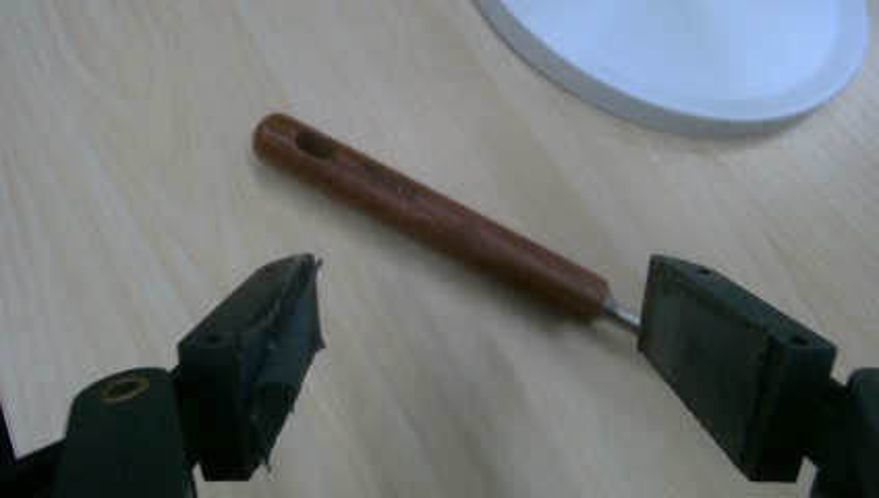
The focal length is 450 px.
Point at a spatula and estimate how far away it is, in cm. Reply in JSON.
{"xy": [432, 214], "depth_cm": 14.1}
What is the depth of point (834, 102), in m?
0.215
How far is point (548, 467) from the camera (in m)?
0.138
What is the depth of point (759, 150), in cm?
19.6
